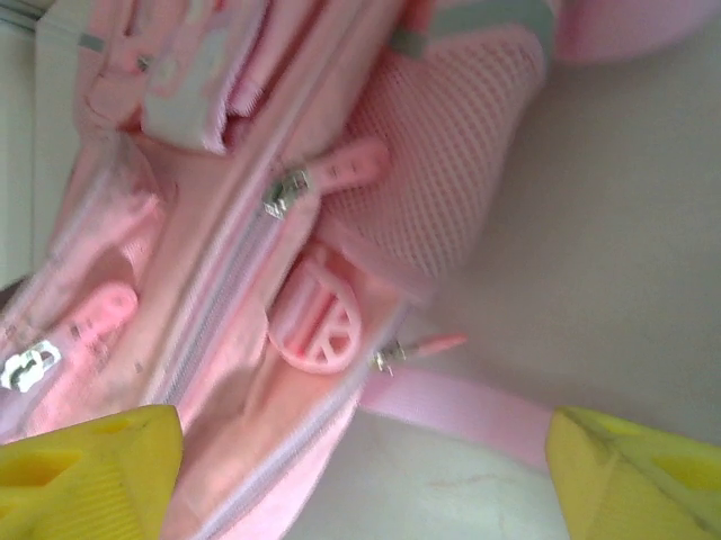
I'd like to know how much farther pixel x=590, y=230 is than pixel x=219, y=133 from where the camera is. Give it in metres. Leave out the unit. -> 0.032
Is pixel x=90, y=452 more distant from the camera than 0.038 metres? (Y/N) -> Y.
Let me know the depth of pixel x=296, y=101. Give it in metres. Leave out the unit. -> 0.135
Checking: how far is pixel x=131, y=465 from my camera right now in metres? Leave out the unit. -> 0.076
